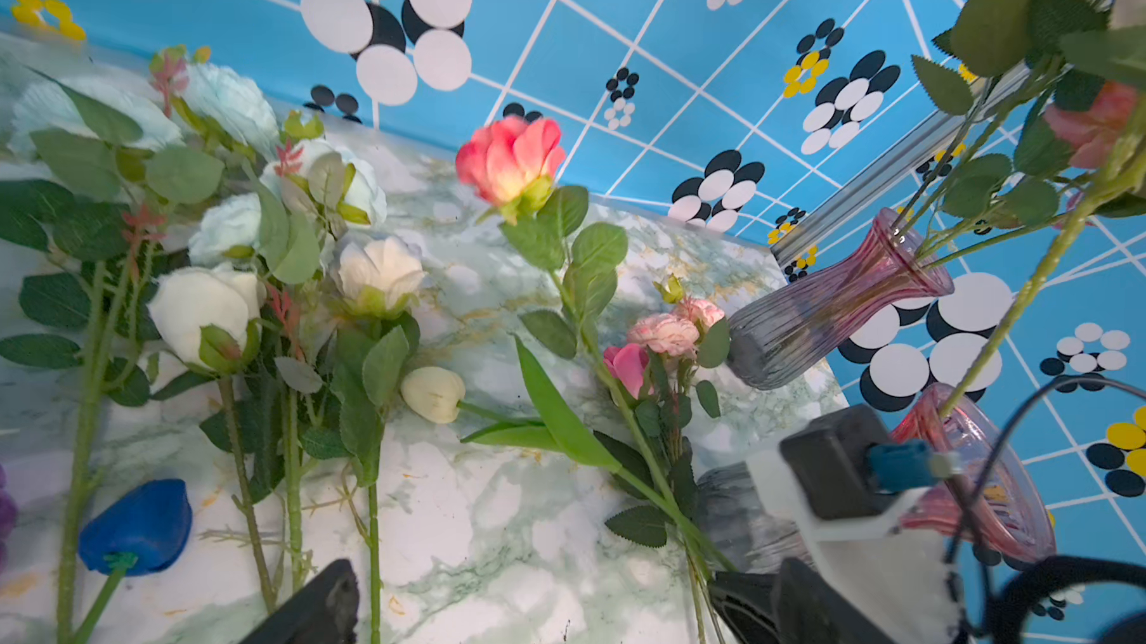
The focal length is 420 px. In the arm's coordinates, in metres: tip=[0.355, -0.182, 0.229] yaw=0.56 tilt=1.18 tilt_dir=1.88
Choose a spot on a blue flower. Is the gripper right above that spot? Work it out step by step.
Blue flower: pixel (138, 525)
Spot straight below the gripper: (373, 641)
Error right in the image ≈ -0.121 m
Error up in the image ≈ 0.039 m
Image right, in the arm's axes = (cos(yaw), sin(yaw)) = (cos(0.56), sin(0.56)) = (0.847, 0.531)
Image up, in the arm's axes = (-sin(yaw), cos(yaw)) = (-0.531, 0.847)
Move = error right × image right + error up × image up = -0.121 × (0.847, 0.531) + 0.039 × (-0.531, 0.847) = (-0.123, -0.031) m
Goal = tip + move = (0.355, -0.182) + (-0.123, -0.031) = (0.232, -0.213) m
Distance to move = √((-0.123)² + (-0.031)²) = 0.127 m
Lined up (within 0.02 m)? 0.127 ≥ 0.02, so no
